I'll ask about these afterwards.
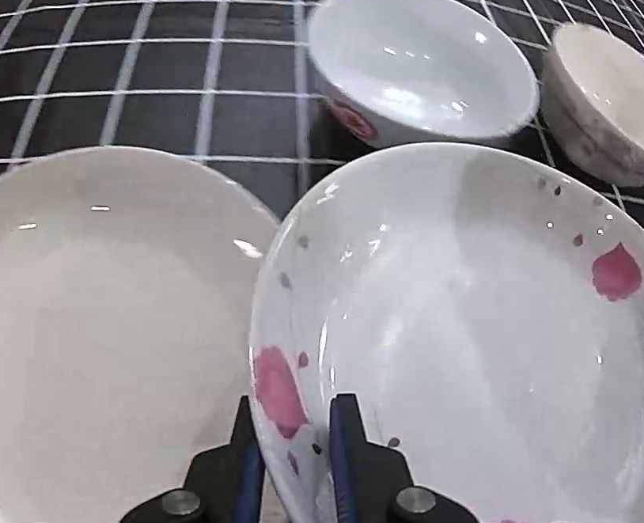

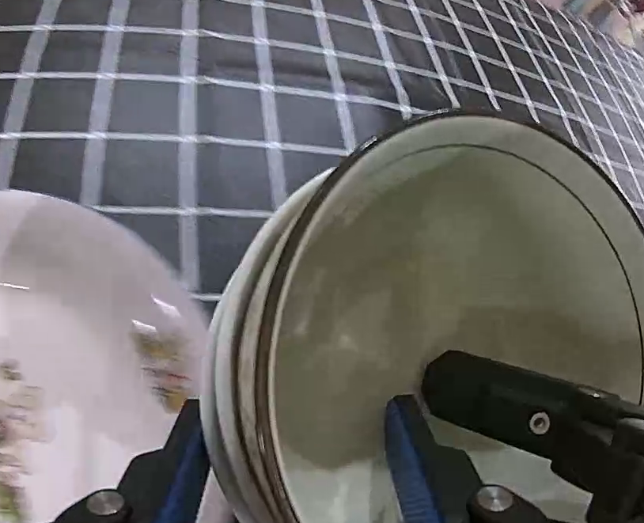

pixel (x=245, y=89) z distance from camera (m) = 0.285
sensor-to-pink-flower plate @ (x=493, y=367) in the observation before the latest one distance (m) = 0.164
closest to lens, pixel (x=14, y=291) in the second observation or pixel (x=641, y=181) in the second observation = pixel (x=14, y=291) in the second observation
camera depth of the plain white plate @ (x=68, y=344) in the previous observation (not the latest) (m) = 0.166
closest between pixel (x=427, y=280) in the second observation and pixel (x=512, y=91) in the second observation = pixel (x=427, y=280) in the second observation
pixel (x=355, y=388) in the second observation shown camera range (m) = 0.116
